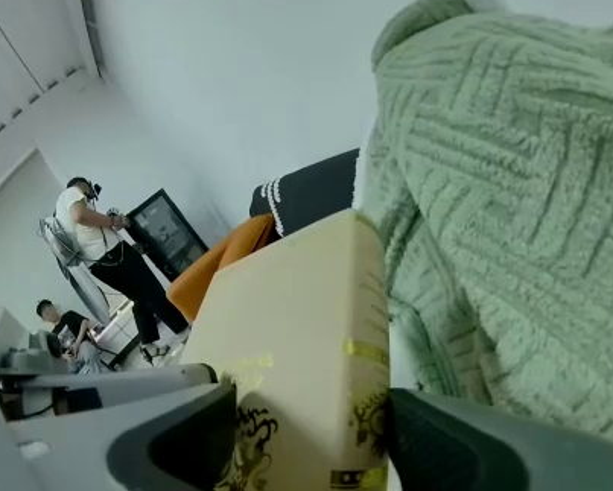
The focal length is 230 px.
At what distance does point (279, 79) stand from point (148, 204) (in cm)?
159.9

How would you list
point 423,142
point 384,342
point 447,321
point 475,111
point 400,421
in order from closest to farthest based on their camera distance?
point 400,421 < point 384,342 < point 475,111 < point 423,142 < point 447,321

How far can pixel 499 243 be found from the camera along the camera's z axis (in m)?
0.102

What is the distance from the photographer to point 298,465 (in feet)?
0.195

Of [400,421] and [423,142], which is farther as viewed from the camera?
[423,142]

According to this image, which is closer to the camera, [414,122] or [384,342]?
[384,342]

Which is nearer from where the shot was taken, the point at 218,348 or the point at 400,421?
the point at 400,421

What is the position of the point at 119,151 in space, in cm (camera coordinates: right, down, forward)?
(-190.9, -102.0, 195.8)

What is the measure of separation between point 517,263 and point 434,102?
12.7 centimetres

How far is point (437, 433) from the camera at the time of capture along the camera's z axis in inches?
1.79

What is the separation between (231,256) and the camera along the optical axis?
0.906 meters

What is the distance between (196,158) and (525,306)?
1700 mm

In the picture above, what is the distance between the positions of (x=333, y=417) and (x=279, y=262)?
0.273 ft

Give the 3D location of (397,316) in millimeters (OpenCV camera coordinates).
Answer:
(109, 84, 253)

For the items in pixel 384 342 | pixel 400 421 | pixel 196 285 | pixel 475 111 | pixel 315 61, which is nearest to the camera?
pixel 400 421

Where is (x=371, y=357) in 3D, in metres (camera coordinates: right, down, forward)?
(0.025, 0.043, 0.080)

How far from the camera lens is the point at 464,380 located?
0.159 metres

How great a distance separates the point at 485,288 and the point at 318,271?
0.309 feet

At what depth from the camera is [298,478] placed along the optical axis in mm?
56

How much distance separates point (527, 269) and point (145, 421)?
16.2cm

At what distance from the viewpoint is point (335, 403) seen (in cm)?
6.7

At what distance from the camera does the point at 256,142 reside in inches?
33.82

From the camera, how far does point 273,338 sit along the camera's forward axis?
0.101 m
